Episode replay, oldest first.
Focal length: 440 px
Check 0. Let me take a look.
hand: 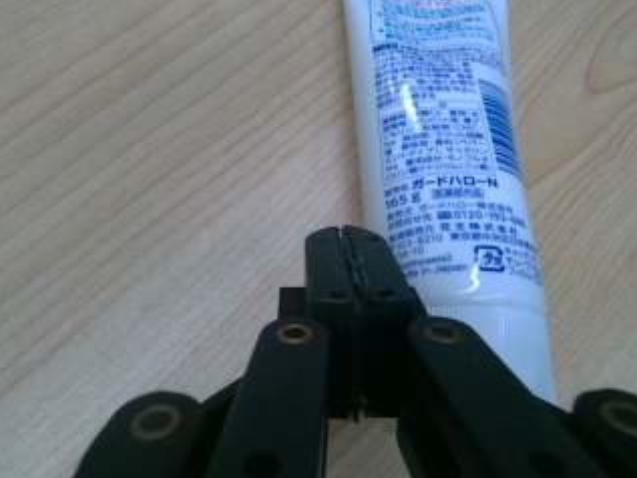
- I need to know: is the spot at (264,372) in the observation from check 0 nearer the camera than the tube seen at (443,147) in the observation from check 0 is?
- yes
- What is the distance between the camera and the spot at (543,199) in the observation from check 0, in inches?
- 5.7 inches
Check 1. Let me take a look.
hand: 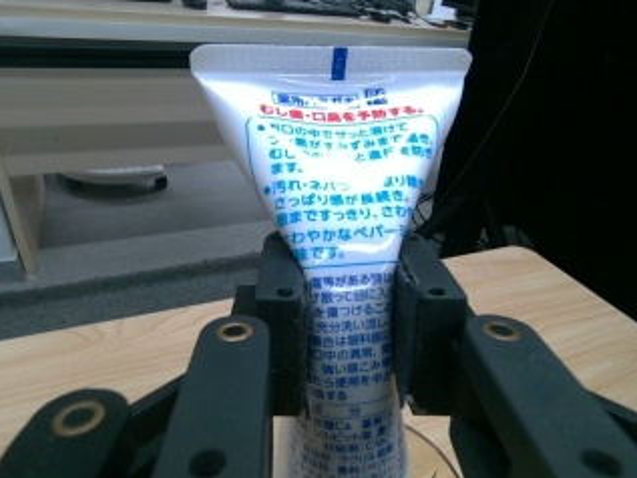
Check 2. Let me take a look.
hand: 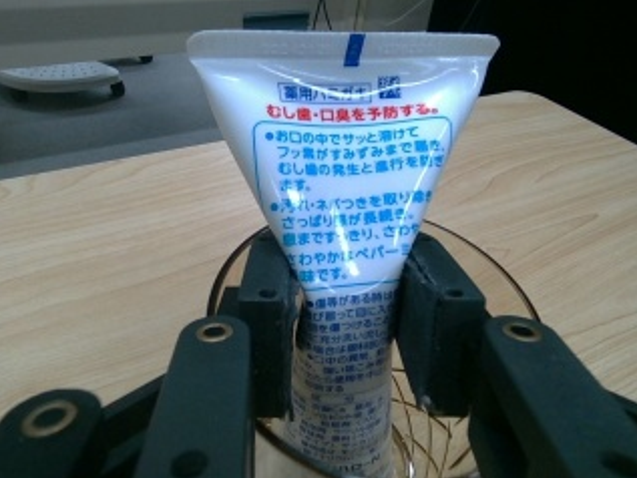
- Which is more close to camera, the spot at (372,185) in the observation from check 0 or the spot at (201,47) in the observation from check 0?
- the spot at (372,185) in the observation from check 0
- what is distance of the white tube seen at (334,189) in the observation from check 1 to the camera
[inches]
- 3.6 inches
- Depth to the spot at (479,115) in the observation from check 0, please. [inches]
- 4.7 inches
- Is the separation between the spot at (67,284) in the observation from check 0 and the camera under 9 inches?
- yes
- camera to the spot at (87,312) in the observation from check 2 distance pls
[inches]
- 8.2 inches
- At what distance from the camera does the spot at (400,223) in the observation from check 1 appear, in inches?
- 3.6 inches
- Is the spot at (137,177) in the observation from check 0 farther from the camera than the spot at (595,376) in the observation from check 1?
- no
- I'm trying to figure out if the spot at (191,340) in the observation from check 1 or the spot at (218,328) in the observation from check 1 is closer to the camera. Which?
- the spot at (218,328) in the observation from check 1
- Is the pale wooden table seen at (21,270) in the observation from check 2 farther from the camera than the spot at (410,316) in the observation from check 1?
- yes
